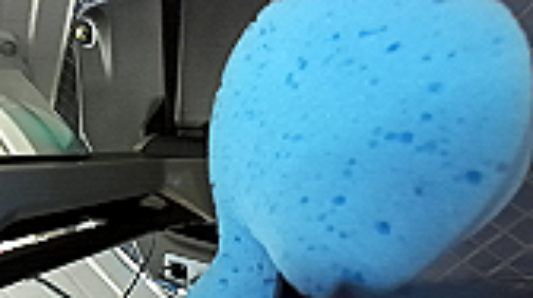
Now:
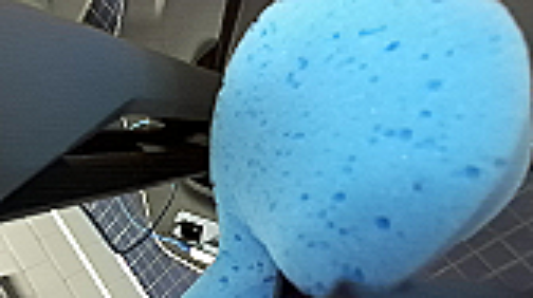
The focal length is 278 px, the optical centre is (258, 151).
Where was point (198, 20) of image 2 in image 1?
[141, 81]
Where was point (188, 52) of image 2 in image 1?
[140, 111]
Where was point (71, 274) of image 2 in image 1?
out of view
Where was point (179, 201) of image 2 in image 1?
[163, 245]
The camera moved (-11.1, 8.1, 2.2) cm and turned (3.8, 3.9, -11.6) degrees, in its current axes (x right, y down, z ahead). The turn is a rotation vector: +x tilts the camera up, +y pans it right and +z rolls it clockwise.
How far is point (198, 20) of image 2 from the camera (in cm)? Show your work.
Match in image 1: (141, 81)
Lens distortion: small
With the camera's turn undone = (141, 81) rotated by (-3.8, -3.9, 11.6) degrees = (135, 74)
Parallax in x = 135 - 198 = -63 px
Pixels from centre = 135 - 258 = -123 px
Depth = (focal length * move right - pixels from centre * move ahead) / parallax = (278 * (-11.1) - (-123) * 2.2) / (-63) = (-3085.8 - (-270.6)) / (-63) = -2815.2 / (-63) = 44.7 cm
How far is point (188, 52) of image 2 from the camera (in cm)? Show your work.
Match in image 1: (140, 111)
Lens distortion: small
With the camera's turn undone = (140, 111) rotated by (-3.8, -3.9, 11.6) degrees = (127, 103)
Parallax in x = 127 - 188 = -61 px
Pixels from centre = 127 - 258 = -131 px
Depth = (focal length * move right - pixels from centre * move ahead) / parallax = (278 * (-11.1) - (-131) * 2.2) / (-61) = (-3085.8 - (-288.2)) / (-61) = -2797.6 / (-61) = 45.9 cm
